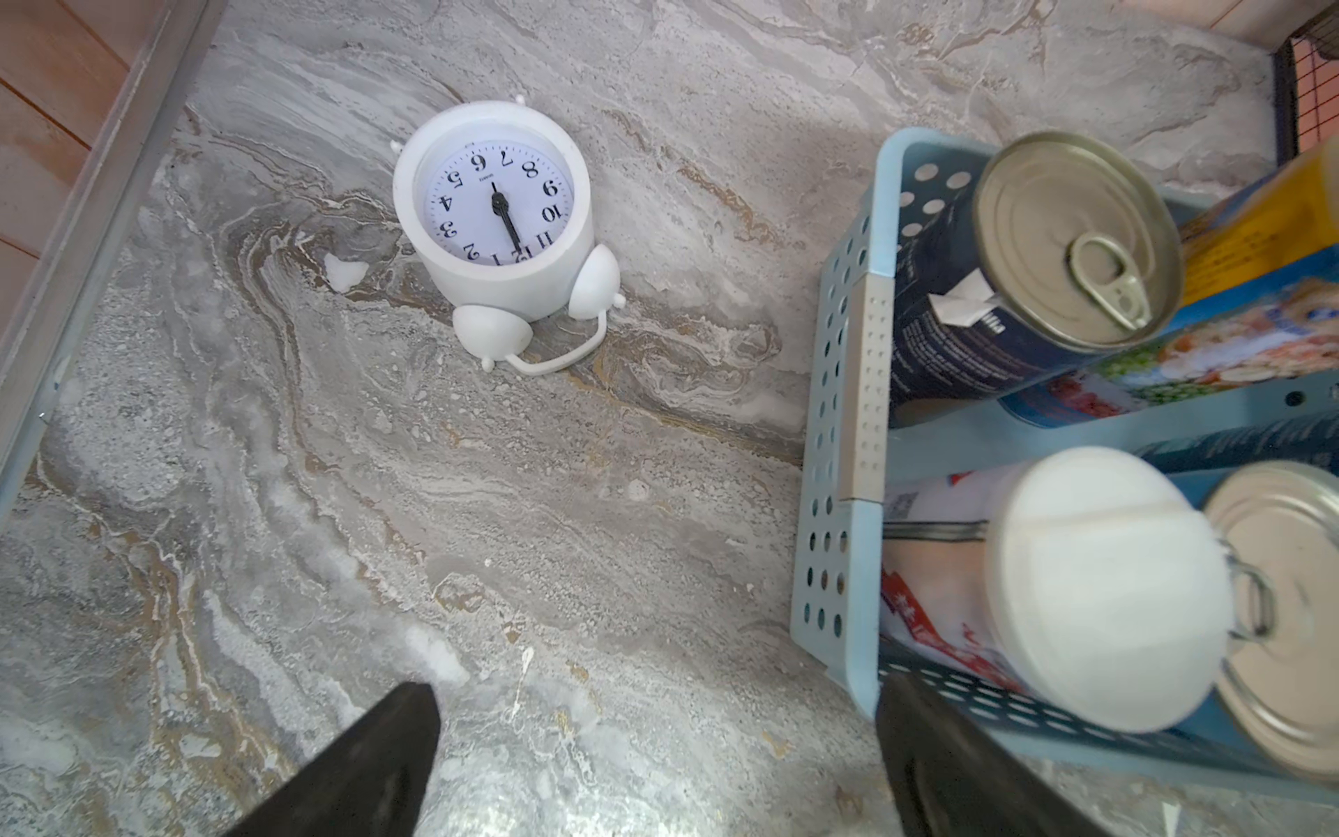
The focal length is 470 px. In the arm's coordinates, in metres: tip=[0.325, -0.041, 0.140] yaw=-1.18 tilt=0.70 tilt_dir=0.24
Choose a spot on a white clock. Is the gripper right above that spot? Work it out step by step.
White clock: pixel (493, 217)
Where the gripper would land: (625, 606)
Error right in the image ≈ -0.064 m
Error up in the image ≈ 0.167 m
Image right, in the arm's axes = (cos(yaw), sin(yaw)) = (cos(-1.18), sin(-1.18)) = (0.381, -0.925)
Image up, in the arm's axes = (-sin(yaw), cos(yaw)) = (0.925, 0.381)
Move = error right × image right + error up × image up = -0.064 × (0.381, -0.925) + 0.167 × (0.925, 0.381) = (0.130, 0.123) m
Target = tip + move = (0.325, -0.041) + (0.130, 0.123) = (0.455, 0.082) m
Distance to move = √(0.130² + 0.123²) = 0.179 m
Lined up (within 0.02 m)? 0.179 ≥ 0.02, so no
